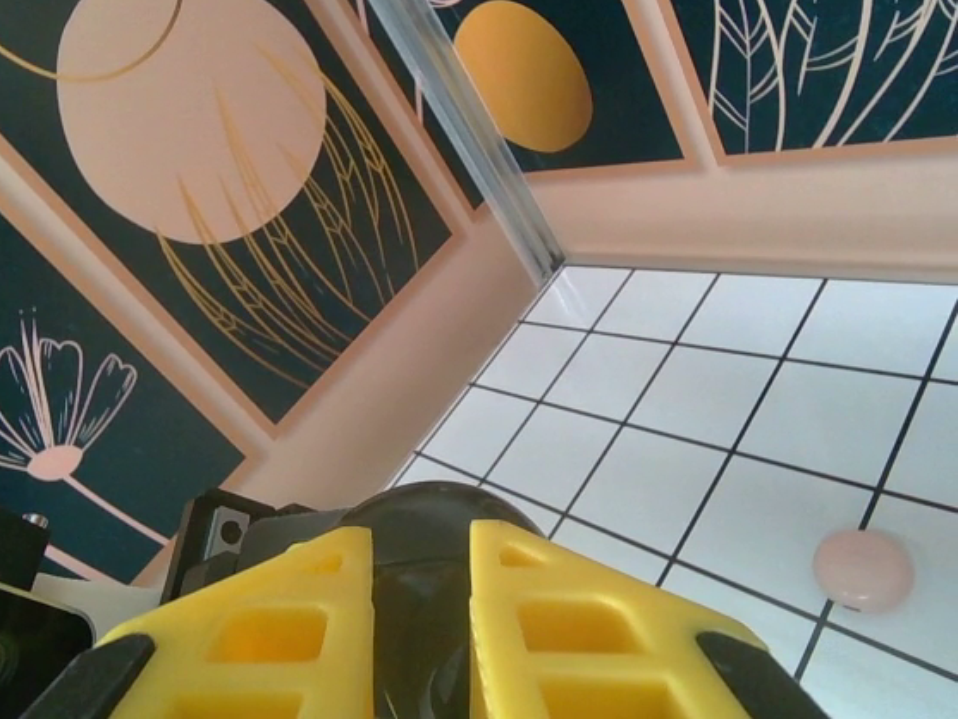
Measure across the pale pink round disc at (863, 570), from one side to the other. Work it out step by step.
Real size ~ 4.8 cm
Edges: (863, 530), (863, 611)
Size in pixels = 611 - 530 = 81 px
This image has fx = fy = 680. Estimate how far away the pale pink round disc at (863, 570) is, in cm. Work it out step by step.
Distance = focal length * real size / size in pixels = 680 * 4.8 / 81 = 40.3 cm
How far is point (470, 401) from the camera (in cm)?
74.4
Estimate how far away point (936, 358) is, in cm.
49.0
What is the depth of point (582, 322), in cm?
74.0
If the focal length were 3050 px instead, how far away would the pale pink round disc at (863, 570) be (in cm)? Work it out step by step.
Distance = focal length * real size / size in pixels = 3050 * 4.8 / 81 = 180.7 cm
